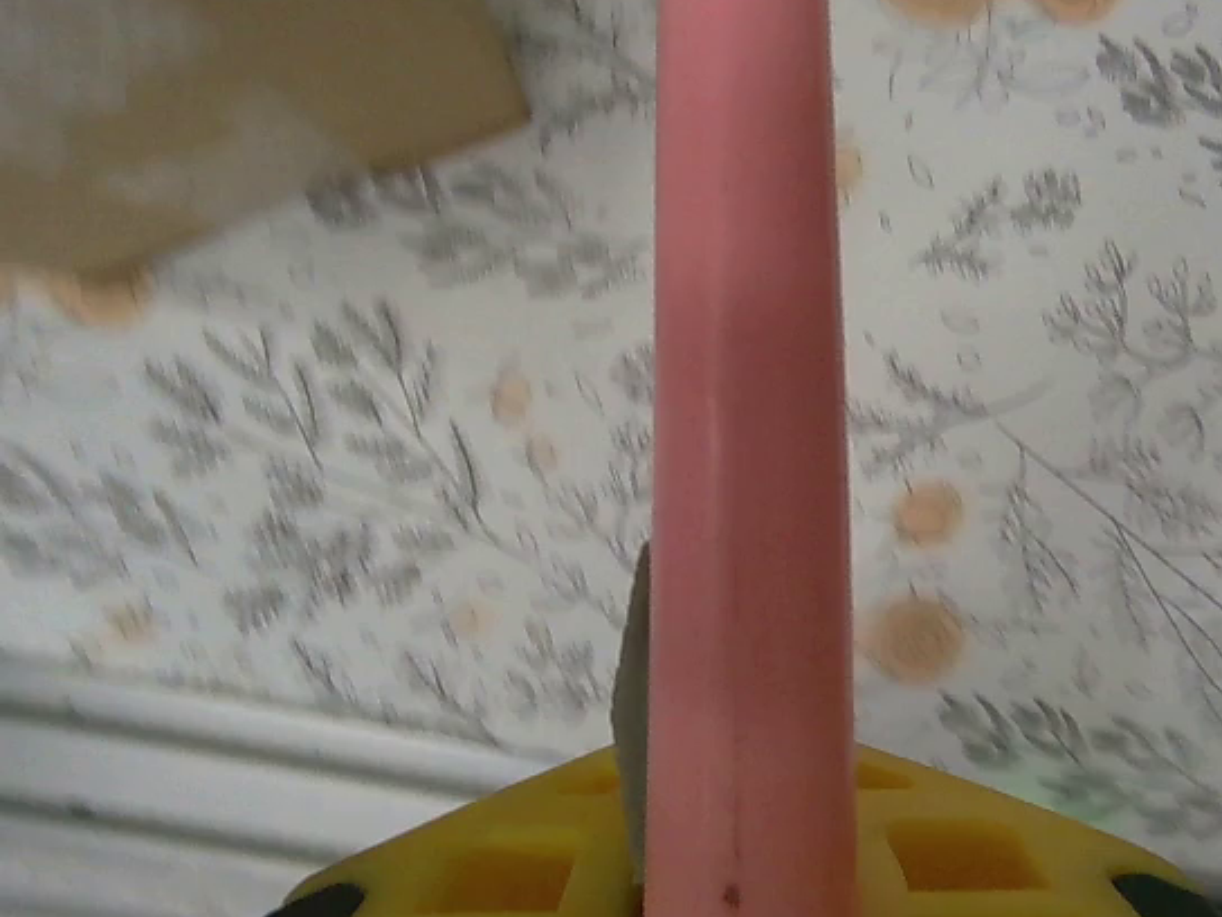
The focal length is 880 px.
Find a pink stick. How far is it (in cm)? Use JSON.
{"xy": [751, 697], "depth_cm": 5.2}
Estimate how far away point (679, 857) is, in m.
0.052
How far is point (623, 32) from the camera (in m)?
0.250
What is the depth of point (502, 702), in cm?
26.5
